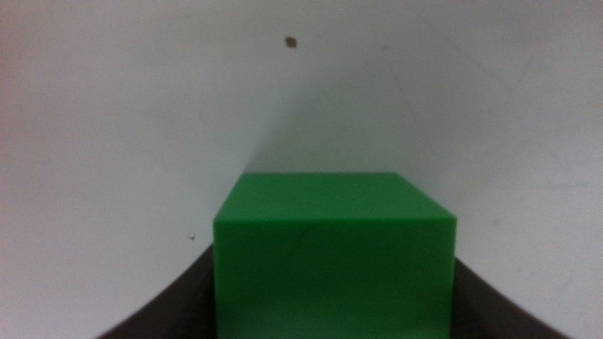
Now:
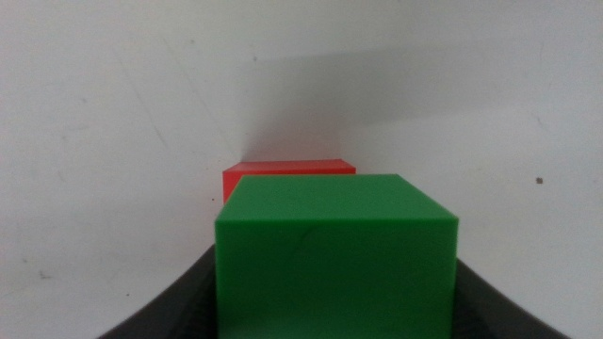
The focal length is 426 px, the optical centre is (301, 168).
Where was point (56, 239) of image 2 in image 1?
out of view
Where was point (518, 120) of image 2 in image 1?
out of view
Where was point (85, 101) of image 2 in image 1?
out of view
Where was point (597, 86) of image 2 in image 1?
out of view
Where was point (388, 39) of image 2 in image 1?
out of view
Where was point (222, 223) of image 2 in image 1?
on the gripper
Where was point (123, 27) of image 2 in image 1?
out of view
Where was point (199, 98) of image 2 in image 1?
out of view
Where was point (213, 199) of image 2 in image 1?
out of view
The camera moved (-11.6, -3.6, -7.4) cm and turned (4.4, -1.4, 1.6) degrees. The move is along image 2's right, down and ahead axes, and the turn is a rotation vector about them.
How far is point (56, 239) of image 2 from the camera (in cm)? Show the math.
In image 1: out of view, so can't triangulate
Depth by eye ≈ 20.7 cm
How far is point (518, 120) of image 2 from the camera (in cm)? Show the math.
In image 1: out of view, so can't triangulate
Depth by eye ≈ 21.2 cm
